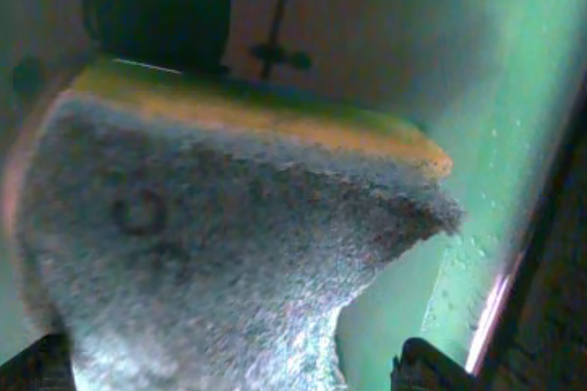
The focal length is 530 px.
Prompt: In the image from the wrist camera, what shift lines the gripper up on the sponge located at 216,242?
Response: left: 0.1 in and up: 1.2 in

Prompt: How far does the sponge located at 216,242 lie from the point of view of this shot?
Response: 3.1 in

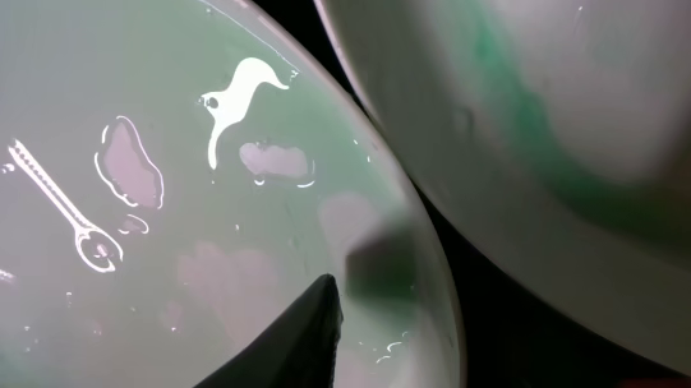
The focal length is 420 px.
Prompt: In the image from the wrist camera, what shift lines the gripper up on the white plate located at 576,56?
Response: right: 1.2 in and up: 2.2 in

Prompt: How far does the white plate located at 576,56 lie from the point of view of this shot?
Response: 2.9 in

